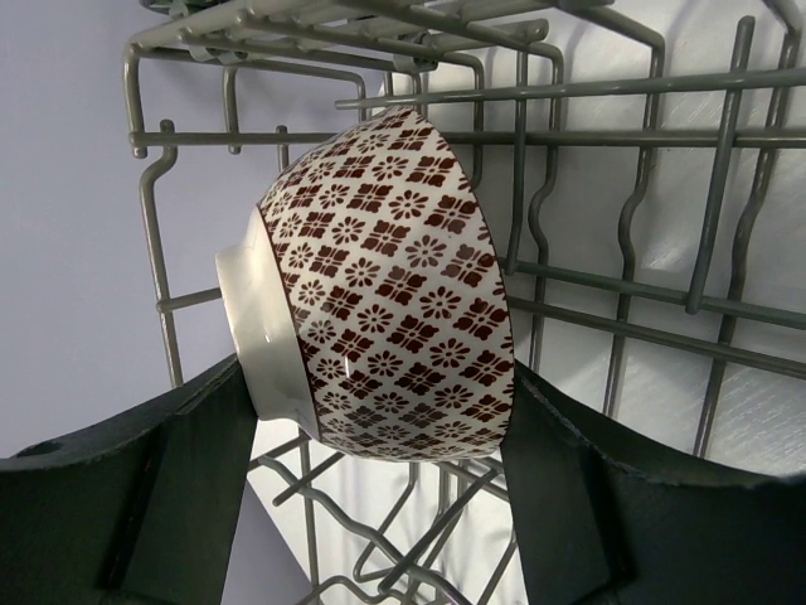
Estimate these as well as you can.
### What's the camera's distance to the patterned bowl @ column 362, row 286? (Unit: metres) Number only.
0.104

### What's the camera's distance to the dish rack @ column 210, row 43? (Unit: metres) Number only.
0.128

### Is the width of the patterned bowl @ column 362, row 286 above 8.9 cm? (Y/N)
N

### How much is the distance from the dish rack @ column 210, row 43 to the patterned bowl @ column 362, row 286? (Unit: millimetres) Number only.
80

